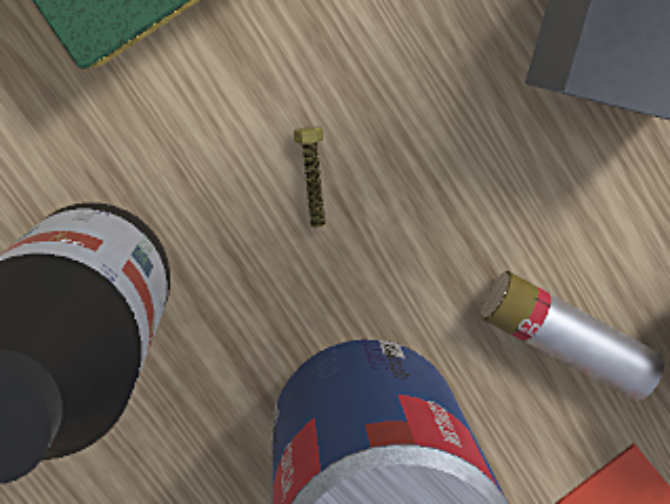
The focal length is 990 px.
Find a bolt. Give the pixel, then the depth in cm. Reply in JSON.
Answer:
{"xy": [311, 171], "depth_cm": 36.6}

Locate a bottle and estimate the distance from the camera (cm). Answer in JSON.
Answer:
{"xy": [45, 343], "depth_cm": 25.2}

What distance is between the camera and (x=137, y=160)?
1.209ft

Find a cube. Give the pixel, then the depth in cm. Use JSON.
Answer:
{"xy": [643, 28], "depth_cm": 31.9}

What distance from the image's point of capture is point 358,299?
1.265ft

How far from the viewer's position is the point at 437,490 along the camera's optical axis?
11.22 inches

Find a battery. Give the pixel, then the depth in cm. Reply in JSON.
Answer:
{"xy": [572, 337], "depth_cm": 37.2}

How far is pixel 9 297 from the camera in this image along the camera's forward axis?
261 mm

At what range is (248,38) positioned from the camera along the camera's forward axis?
36.2cm

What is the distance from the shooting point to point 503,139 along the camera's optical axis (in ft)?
1.233

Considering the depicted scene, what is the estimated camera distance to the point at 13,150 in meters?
0.365

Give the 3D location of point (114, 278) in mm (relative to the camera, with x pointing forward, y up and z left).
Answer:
(293, -8, 65)

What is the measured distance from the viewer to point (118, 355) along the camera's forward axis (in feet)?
0.892

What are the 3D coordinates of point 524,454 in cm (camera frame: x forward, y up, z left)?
(40.4, -8.2, -7.7)
